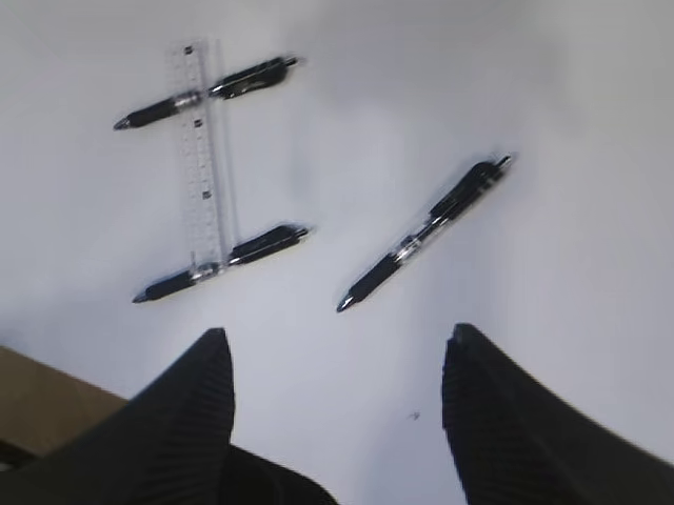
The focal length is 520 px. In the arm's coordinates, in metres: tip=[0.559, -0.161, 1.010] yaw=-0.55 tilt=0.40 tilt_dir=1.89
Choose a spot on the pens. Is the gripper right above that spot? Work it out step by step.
Pens: at (421, 233)
Going straight down, the gripper lands at: (430, 217)
Error right in the picture ≈ -0.005 m
Error up in the picture ≈ -0.010 m
Picture right, in the arm's axes = (cos(yaw), sin(yaw)) = (cos(-0.55), sin(-0.55)) = (0.853, -0.523)
Picture up, in the arm's axes = (-sin(yaw), cos(yaw)) = (0.523, 0.853)
Move = error right × picture right + error up × picture up = -0.005 × (0.853, -0.523) + (-0.010) × (0.523, 0.853) = (-0.009, -0.006) m
Goal = tip + move = (0.559, -0.161) + (-0.009, -0.006) = (0.550, -0.167) m
Length of the move = √((-0.009)² + (-0.006)²) = 0.011 m
Lined up (within 0.02 m)? 0.011 < 0.02, so yes
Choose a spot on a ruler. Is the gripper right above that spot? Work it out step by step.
Ruler: at (201, 159)
Going straight down, the gripper lands at: (430, 217)
Error right in the picture ≈ -0.164 m
Error up in the picture ≈ 0.033 m
Picture right, in the arm's axes = (cos(yaw), sin(yaw)) = (cos(-0.55), sin(-0.55)) = (0.853, -0.523)
Picture up, in the arm's axes = (-sin(yaw), cos(yaw)) = (0.523, 0.853)
Move = error right × picture right + error up × picture up = -0.164 × (0.853, -0.523) + 0.033 × (0.523, 0.853) = (-0.123, 0.114) m
Goal = tip + move = (0.559, -0.161) + (-0.123, 0.114) = (0.436, -0.047) m
Length of the move = √((-0.123)² + 0.114²) = 0.168 m
Lined up (within 0.02 m)? 0.168 ≥ 0.02, so no
